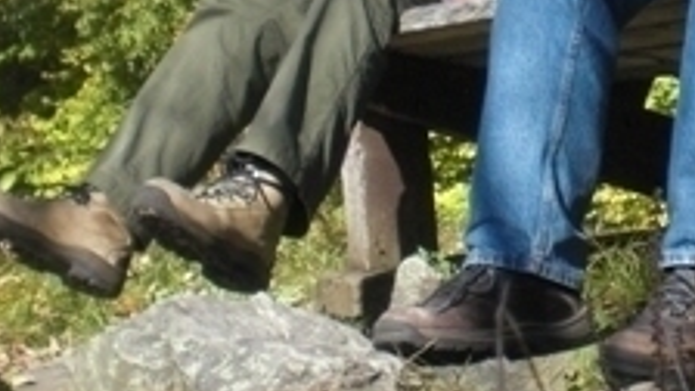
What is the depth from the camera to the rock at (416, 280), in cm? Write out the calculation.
Edge pixels: (388, 310), (444, 273)
Real size across the line of sight ~ 12.9 cm
Size in the image = sqrt((444 - 388)**2 + (310 - 273)**2) = 67 px
Focal length ~ 2310 px
Depth = focal length * real size / size in the image = 2310 * 12.9 / 67 = 444.8 cm
